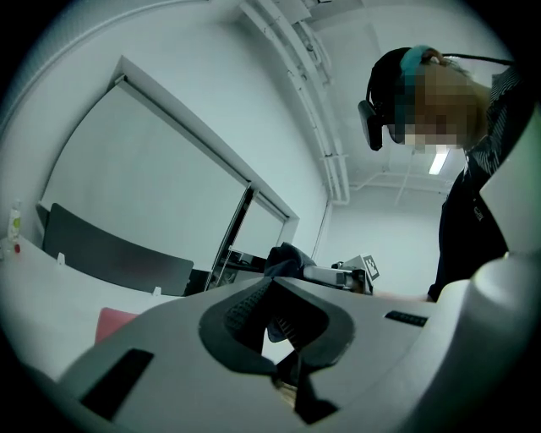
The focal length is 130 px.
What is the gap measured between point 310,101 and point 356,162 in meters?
1.990

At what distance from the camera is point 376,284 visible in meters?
1.808

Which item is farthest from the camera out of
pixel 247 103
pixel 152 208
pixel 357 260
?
pixel 247 103

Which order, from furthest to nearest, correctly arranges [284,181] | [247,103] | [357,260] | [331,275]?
[284,181], [247,103], [357,260], [331,275]

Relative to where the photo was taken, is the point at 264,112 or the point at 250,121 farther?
the point at 264,112

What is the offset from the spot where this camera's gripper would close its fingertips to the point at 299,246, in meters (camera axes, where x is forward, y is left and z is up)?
(1.711, -0.416, -0.403)

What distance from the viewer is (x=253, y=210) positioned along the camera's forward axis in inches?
51.48

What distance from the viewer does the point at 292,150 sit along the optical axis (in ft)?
4.668

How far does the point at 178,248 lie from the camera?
2.412 feet

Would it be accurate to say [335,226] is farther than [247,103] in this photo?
Yes

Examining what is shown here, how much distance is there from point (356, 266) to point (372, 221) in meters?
2.885

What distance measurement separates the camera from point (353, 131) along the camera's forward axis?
1.814m

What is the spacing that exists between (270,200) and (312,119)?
110.7 centimetres

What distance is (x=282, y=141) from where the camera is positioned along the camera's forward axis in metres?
1.255

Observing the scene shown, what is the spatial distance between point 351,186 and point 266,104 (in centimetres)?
250.8

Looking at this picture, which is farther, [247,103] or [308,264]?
[247,103]

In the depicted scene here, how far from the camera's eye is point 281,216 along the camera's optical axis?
5.597 ft

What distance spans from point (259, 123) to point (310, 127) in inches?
42.45

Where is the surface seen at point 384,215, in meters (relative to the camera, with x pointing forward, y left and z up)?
(2.225, -2.440, 0.005)

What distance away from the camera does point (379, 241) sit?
2.090m

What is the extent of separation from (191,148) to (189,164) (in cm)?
11.3

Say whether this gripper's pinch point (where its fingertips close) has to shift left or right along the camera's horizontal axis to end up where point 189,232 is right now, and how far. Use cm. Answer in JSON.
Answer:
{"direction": "left", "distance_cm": 56.3}

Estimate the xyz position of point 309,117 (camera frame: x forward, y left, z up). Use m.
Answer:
(1.269, -0.464, 1.159)

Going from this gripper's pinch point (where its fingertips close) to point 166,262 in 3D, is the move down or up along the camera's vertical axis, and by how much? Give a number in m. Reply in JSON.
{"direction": "down", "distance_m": 0.188}

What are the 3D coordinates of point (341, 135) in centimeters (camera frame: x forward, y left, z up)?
(199.6, -133.7, 150.1)

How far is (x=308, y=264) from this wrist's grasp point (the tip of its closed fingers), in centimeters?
12.5

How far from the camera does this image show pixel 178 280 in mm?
579
